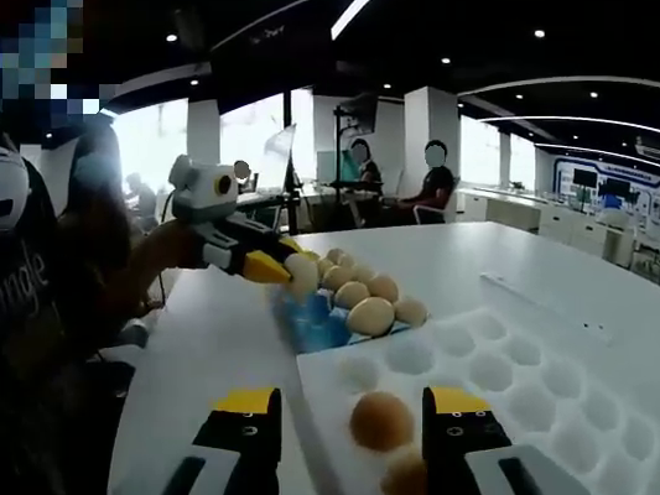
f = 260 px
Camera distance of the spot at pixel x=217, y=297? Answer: around 41.2 centimetres
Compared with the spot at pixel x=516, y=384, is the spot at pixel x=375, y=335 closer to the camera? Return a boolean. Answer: false
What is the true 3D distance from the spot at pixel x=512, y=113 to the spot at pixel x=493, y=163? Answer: around 140.5 centimetres
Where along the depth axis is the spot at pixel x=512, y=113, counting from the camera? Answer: around 419.7 centimetres
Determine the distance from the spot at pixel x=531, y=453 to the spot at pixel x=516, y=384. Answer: around 15.5 centimetres
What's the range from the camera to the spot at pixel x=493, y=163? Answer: around 517.4 centimetres
